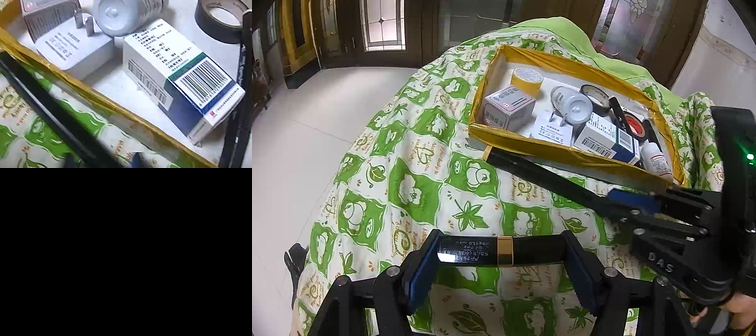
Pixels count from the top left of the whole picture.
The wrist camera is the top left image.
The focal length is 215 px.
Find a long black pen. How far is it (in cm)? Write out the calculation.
Position in the image: (62, 117)
Opposite edges: (52, 129), (69, 112)
Size in the image = √((69 - 52)² + (129 - 112)²) = 24 px
Real size ≈ 1.5 cm
Depth = focal length × real size / size in the image = 215 × 1.5 / 24 = 13.4 cm
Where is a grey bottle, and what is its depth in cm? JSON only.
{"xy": [129, 7], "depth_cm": 12.1}
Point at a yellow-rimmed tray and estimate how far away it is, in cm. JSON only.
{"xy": [174, 144], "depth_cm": 9.3}
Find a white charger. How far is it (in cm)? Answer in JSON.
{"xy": [76, 51], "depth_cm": 13.9}
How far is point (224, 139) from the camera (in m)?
0.13
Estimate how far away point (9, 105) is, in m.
0.15
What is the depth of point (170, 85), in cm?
11.5
